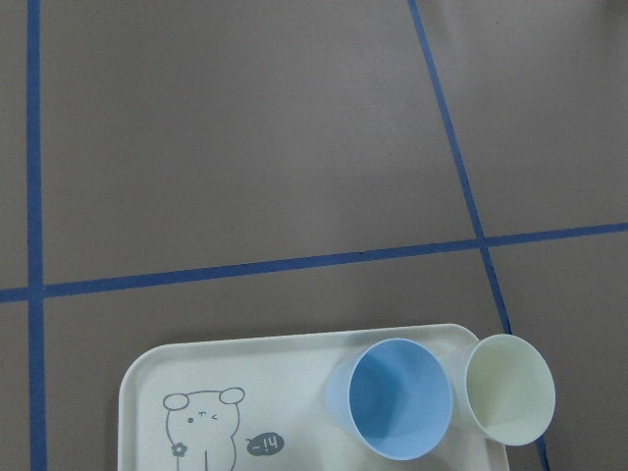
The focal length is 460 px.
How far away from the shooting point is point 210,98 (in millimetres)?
429

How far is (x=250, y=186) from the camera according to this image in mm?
413

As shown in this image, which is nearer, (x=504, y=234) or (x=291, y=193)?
(x=291, y=193)

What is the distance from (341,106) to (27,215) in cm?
30.0

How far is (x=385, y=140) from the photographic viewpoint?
0.47 metres

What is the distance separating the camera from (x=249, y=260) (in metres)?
0.39

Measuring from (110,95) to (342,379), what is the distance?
31.2cm

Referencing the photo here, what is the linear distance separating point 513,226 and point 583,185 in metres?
0.12

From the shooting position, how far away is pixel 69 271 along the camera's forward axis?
349 mm

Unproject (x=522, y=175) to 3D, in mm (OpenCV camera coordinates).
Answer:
(232, -70, 508)

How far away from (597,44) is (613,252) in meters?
0.31

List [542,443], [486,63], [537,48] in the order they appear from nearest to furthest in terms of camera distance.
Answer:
1. [542,443]
2. [486,63]
3. [537,48]

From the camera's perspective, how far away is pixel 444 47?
0.54 metres

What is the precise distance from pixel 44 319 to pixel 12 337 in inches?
0.91

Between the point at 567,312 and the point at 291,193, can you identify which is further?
the point at 567,312

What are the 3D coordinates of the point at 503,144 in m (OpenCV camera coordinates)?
(0.214, -0.105, 0.515)

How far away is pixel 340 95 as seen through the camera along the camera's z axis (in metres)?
0.47

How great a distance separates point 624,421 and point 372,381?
27.5 cm

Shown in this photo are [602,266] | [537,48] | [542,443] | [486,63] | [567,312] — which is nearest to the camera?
[542,443]

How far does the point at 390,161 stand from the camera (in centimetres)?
46.4

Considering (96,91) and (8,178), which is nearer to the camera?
(8,178)

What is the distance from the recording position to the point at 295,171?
0.43 m

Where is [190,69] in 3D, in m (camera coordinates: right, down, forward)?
(-0.117, -0.160, 0.433)
